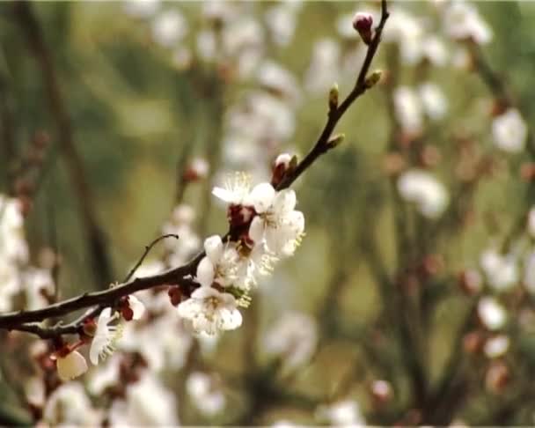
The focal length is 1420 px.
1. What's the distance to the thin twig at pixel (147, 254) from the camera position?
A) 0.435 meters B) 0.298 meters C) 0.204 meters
A
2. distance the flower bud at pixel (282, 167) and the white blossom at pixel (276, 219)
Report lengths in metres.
0.017 meters
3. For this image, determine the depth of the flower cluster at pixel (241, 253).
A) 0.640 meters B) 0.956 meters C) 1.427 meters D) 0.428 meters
D
